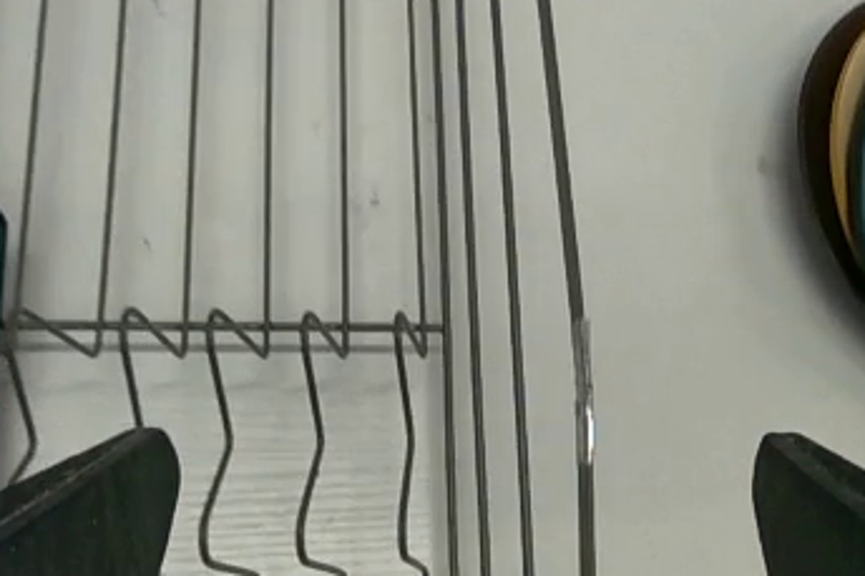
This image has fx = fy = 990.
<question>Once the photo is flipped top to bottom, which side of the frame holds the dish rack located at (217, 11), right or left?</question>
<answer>Left.</answer>
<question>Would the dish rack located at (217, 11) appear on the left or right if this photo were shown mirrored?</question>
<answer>Right.</answer>
